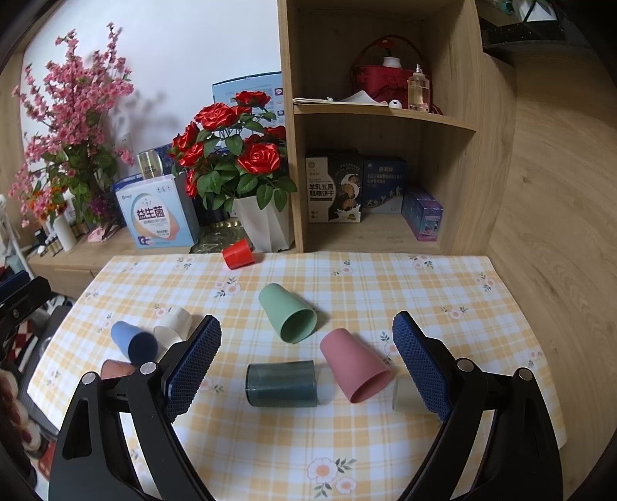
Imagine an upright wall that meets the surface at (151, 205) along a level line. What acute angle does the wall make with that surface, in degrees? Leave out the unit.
1
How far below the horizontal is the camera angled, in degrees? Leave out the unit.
34
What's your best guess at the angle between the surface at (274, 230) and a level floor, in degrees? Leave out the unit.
80
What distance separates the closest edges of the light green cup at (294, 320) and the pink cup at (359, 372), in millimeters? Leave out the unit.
52
